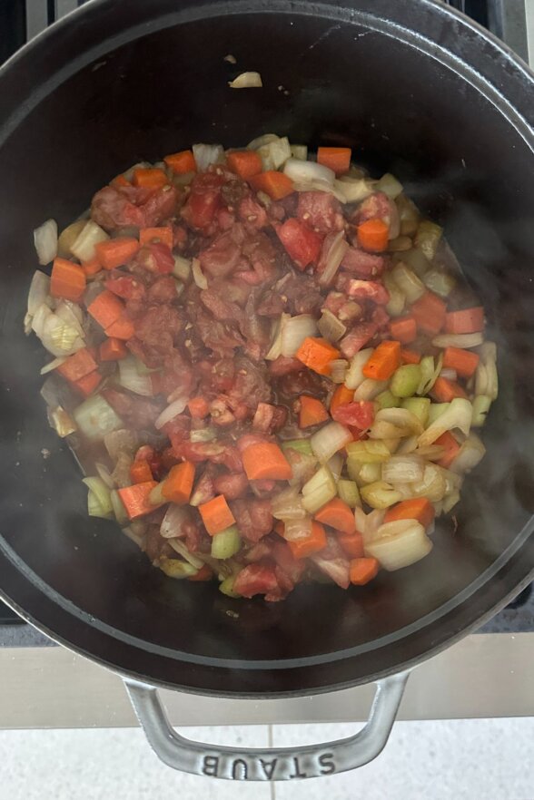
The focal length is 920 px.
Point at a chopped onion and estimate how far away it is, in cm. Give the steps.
Location: (399, 544)
Edge pixels: (365, 551), (428, 538)
Size in pixels = sqrt((428 - 365)^2 + (551 - 538)^2) = 64 px
Physical size: about 3.0 cm
Depth = focal length * physical size / size in pixels = 920 * 3.0 / 64 = 43.1 cm
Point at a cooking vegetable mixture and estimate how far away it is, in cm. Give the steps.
Location: (262, 366)
Edge pixels: (94, 196), (432, 530)
Size in pixels = sqrt((432 - 94)^2 + (530 - 196)^2) = 475 px
Physical size: about 22.9 cm
Depth = focal length * physical size / size in pixels = 920 * 22.9 / 475 = 44.4 cm
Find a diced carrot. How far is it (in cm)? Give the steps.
Location: (266, 463)
Edge pixels: (242, 453), (291, 473)
Size in pixels = sqrt((291 - 242)^2 + (473 - 453)^2) = 53 px
Physical size: about 2.5 cm
Depth = focal length * physical size / size in pixels = 920 * 2.5 / 53 = 43.4 cm
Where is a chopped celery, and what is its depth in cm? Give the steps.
Location: (96, 417)
Edge pixels: (77, 407), (116, 428)
Size in pixels = sqrt((116 - 77)^2 + (428 - 407)^2) = 44 px
Physical size: about 2.1 cm
Depth = focal length * physical size / size in pixels = 920 * 2.1 / 44 = 43.9 cm
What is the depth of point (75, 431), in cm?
44.4
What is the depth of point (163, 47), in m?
0.393
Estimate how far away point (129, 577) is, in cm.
43.1
